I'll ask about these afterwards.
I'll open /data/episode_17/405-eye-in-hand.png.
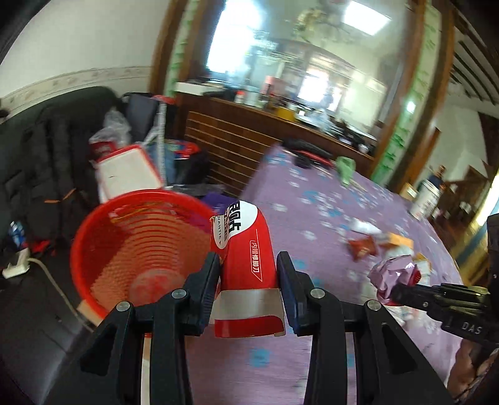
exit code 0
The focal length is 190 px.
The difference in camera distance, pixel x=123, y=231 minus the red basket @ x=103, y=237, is 41 mm.
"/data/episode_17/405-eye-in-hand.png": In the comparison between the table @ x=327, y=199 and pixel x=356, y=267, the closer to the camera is pixel x=356, y=267.
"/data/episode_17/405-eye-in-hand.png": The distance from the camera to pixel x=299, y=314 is 66 mm.
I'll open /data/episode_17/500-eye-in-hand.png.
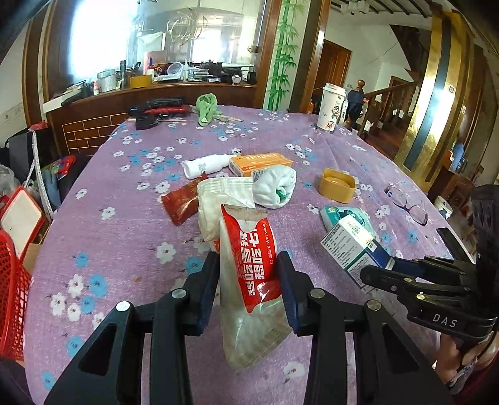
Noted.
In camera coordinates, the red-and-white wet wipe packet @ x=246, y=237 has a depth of 112 mm.
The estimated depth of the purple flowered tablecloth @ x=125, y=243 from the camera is 189 mm.
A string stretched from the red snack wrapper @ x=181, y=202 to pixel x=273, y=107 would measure 990 mm.
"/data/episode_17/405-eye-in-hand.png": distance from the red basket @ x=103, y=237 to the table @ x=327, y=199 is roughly 504 mm
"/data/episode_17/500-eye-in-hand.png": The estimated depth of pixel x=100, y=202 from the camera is 226 mm.
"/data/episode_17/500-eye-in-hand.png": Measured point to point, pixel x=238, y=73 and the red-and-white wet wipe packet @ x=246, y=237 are 900 mm apart.
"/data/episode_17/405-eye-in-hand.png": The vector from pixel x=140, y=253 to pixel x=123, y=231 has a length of 59 mm.
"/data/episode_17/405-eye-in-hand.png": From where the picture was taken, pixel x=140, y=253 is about 290 mm away.
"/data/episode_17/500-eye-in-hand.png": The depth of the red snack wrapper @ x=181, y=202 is 224 mm.
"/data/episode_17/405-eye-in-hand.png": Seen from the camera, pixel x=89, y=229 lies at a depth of 179 mm.
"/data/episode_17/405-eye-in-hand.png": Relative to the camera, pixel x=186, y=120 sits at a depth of 1054 mm.
